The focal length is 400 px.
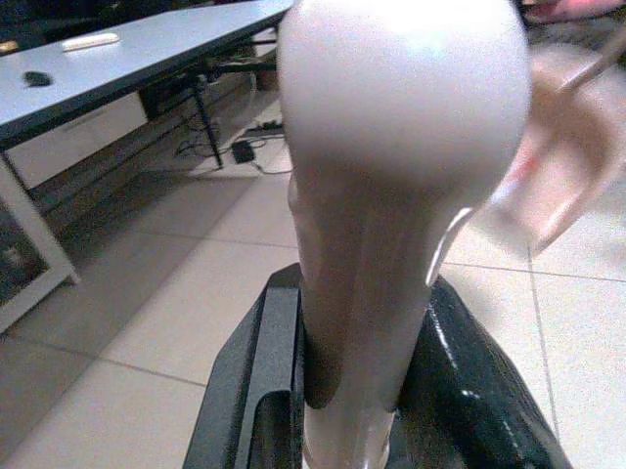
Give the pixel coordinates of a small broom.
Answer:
(401, 108)

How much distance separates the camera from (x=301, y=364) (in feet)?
0.208

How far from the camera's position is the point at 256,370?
0.062 meters

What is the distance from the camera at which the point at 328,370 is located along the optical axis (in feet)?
0.222

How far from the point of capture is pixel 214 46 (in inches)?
30.96

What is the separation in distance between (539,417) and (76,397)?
1071 millimetres

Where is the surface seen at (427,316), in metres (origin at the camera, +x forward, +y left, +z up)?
(0.064, -0.018, -0.013)

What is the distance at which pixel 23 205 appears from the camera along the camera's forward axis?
1.043 meters

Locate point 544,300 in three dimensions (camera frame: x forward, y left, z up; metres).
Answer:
(0.944, -0.544, -0.153)

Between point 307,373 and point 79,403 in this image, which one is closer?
point 307,373

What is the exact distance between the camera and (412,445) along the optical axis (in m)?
0.068

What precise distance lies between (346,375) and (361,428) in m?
0.018

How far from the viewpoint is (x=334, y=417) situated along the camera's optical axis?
0.076 meters

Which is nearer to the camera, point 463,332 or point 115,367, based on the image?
point 463,332

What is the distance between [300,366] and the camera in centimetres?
6.3

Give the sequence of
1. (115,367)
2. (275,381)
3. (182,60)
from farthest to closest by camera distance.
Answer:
(115,367)
(182,60)
(275,381)

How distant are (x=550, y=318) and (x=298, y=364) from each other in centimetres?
101.5
